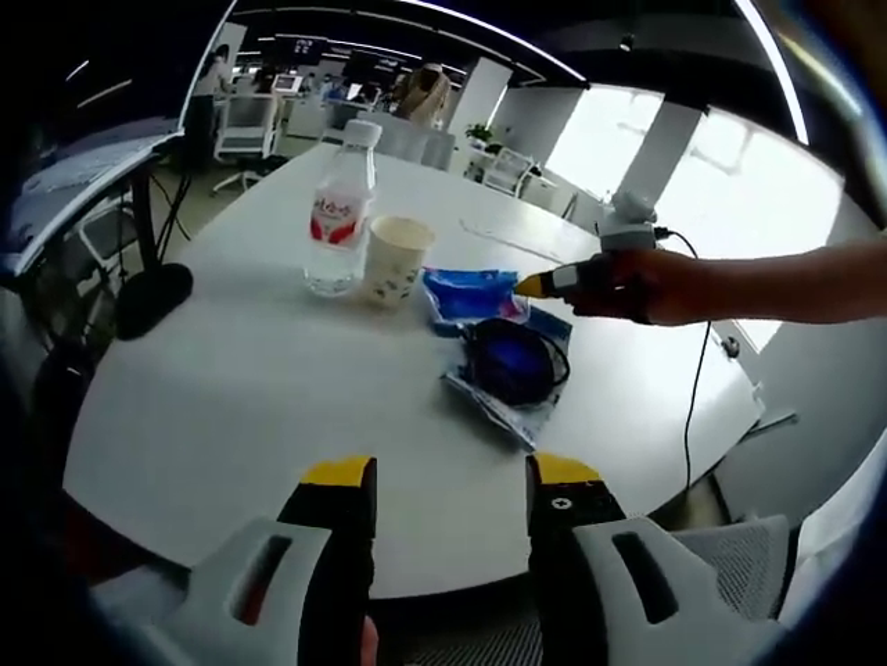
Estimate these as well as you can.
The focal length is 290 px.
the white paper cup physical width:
0.05m
